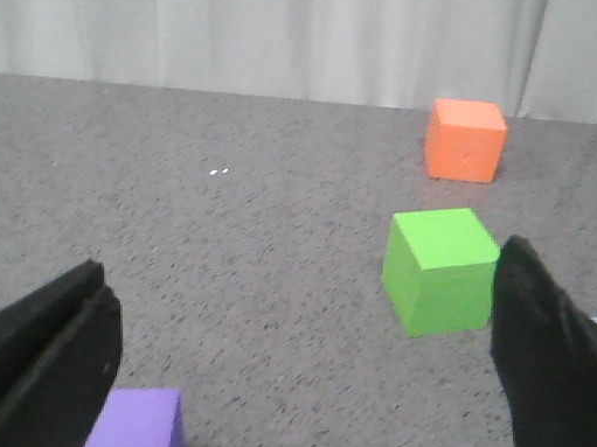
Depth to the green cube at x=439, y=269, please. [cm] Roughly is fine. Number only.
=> 37
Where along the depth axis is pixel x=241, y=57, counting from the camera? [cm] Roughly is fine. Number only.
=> 68
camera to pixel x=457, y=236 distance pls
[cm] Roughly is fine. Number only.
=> 39
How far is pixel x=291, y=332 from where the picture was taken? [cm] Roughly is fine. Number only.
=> 40
